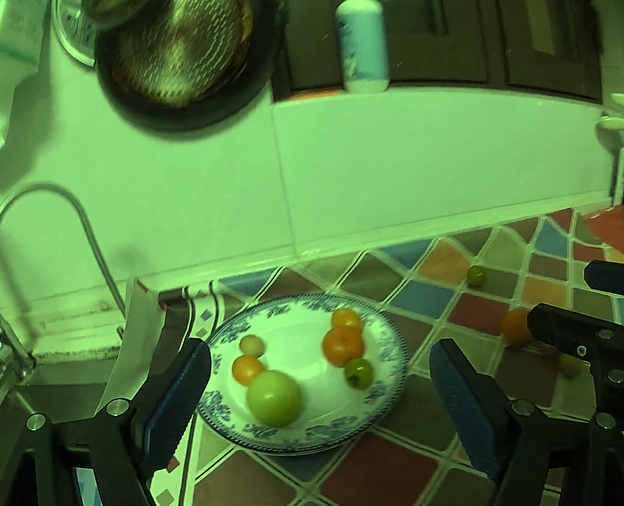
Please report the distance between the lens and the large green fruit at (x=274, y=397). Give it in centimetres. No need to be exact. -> 24 cm
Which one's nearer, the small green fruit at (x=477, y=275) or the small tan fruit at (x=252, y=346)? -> the small tan fruit
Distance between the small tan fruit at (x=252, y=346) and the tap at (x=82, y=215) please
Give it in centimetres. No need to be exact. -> 23 cm
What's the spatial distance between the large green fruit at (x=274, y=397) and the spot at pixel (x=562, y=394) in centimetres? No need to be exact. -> 26 cm
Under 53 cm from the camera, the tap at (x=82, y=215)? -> yep
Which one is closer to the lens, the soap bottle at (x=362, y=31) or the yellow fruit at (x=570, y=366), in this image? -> the yellow fruit
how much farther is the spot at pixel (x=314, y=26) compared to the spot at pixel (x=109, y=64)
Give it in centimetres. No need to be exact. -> 11 cm
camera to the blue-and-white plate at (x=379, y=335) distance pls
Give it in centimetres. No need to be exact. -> 32 cm
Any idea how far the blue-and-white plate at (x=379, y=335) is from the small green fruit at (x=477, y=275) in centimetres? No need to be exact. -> 16 cm
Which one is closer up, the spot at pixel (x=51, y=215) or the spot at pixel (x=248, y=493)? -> the spot at pixel (x=248, y=493)
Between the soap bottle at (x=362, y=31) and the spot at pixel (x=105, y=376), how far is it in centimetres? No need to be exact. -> 55 cm
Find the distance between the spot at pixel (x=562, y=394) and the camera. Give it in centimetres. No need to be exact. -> 21 cm
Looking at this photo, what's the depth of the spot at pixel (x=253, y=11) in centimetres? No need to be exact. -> 26 cm
